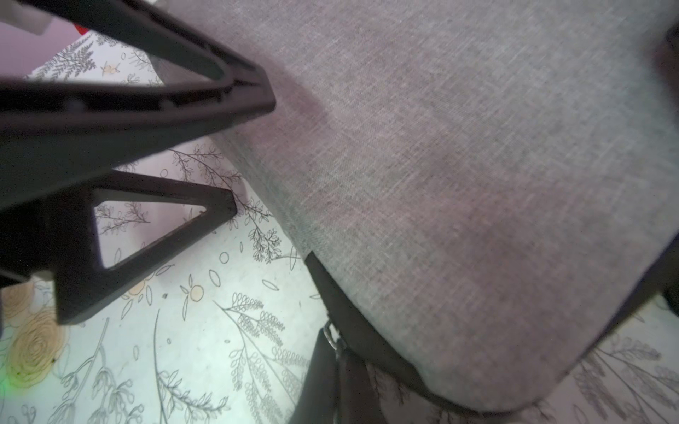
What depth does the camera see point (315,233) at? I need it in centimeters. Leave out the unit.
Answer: 8.8
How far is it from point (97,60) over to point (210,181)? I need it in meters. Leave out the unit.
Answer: 0.198
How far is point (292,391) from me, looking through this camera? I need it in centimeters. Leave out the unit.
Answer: 11.2
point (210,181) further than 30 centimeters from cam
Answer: no
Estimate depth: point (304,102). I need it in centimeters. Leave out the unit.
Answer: 10.2
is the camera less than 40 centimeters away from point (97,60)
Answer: yes
